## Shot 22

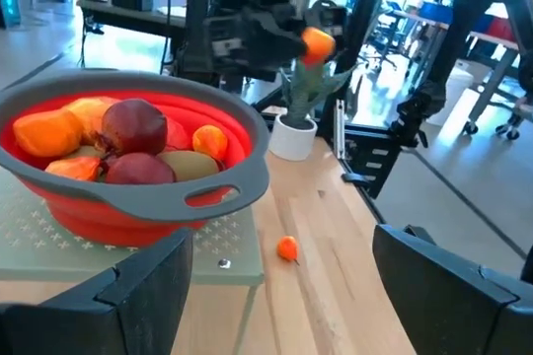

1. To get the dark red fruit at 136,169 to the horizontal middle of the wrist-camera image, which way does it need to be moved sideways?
right
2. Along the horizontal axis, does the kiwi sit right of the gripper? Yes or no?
no
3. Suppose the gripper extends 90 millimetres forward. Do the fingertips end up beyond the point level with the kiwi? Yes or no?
no
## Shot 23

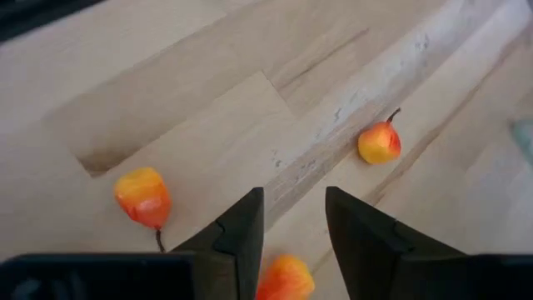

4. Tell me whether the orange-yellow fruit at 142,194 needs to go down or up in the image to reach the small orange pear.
up
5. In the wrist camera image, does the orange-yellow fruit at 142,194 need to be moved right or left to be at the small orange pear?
right
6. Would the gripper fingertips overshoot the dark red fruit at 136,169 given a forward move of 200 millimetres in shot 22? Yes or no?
yes
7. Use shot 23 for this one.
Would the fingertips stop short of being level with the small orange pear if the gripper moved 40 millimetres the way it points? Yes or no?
yes
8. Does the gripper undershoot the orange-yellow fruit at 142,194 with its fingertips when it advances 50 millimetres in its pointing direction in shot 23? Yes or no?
no
